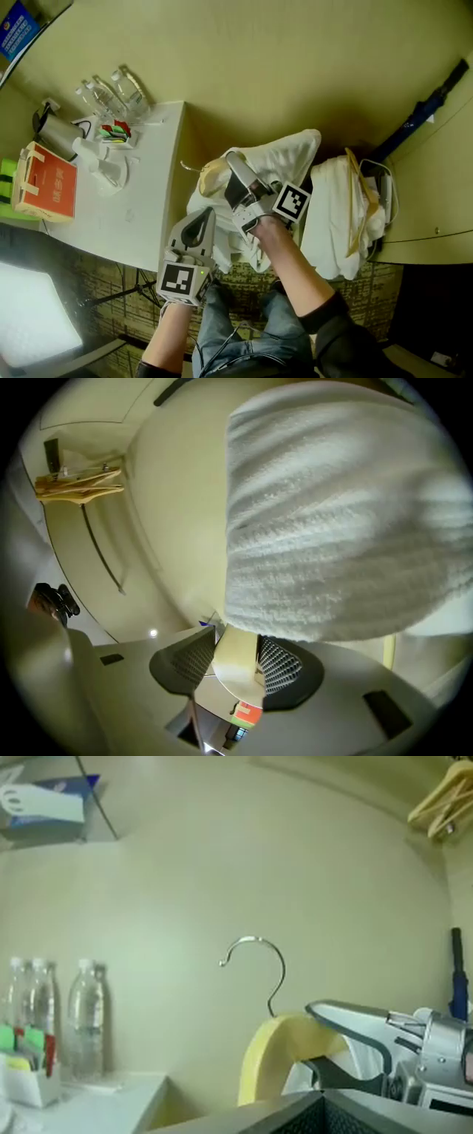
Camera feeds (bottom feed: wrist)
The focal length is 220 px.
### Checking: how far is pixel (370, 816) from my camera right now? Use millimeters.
614 mm

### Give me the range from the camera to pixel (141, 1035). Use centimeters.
43.8 cm

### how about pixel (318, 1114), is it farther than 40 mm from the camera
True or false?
true

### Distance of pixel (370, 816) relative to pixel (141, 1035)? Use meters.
0.898 m

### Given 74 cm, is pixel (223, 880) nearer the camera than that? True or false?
true

